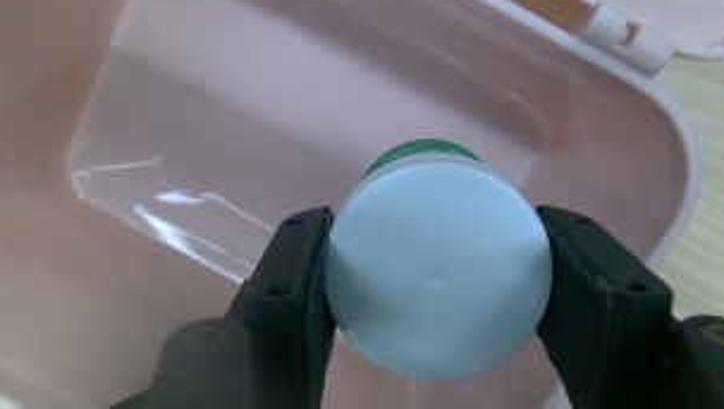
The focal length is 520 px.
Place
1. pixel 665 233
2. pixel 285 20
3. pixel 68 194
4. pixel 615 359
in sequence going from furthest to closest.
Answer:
pixel 68 194, pixel 285 20, pixel 665 233, pixel 615 359

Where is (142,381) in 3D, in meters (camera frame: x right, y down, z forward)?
(-0.075, 0.061, 0.179)

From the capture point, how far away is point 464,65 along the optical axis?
23.7cm

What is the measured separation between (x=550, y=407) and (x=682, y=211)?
0.056 meters

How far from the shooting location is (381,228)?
0.289ft

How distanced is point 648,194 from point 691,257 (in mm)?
145

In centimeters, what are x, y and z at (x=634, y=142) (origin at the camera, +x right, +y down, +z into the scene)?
(7.6, -1.7, 14.2)

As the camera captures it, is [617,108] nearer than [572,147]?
Yes

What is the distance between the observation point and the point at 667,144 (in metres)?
0.123

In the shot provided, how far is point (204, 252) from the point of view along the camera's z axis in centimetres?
26.8

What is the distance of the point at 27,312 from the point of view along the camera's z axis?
0.599 ft

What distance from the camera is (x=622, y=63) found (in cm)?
11.4

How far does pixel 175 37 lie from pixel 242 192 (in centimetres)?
7.8

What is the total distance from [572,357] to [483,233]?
0.080ft

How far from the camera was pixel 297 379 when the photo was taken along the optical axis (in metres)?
0.075

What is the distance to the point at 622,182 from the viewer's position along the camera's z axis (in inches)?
5.95

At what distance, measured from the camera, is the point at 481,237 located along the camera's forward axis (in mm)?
87

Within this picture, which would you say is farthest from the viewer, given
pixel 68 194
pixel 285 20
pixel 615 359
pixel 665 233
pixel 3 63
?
pixel 68 194

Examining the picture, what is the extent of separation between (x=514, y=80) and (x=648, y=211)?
0.119m

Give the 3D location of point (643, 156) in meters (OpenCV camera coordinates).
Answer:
(0.076, -0.013, 0.137)

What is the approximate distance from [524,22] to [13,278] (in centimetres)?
19.4

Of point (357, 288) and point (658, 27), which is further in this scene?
point (658, 27)

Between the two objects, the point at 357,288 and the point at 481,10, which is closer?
the point at 357,288
